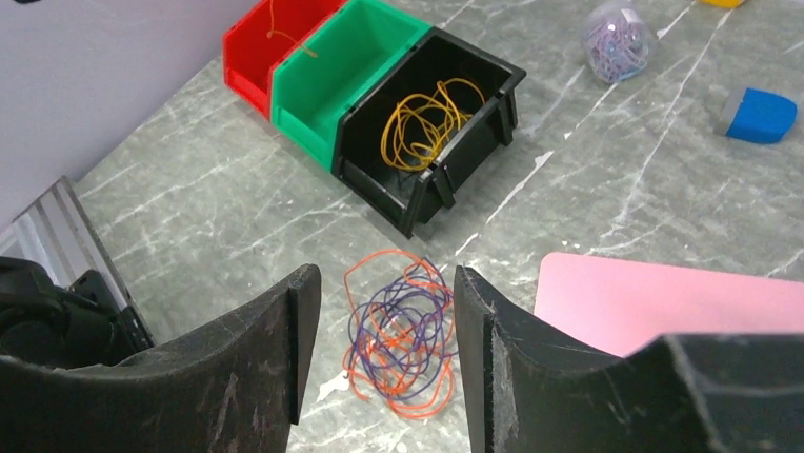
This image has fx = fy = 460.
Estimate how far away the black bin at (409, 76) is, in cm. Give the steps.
True size ≈ 18.5 cm
Edge pixels: (363, 199), (493, 56)
Size in pixels = sqrt((493 - 363)^2 + (199 - 56)^2) = 193 px
Depth = focal length * true size / size in pixels = 460 * 18.5 / 193 = 44.1 cm
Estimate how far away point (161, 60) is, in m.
0.658
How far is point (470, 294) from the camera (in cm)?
11.3
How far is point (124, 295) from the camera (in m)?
0.539
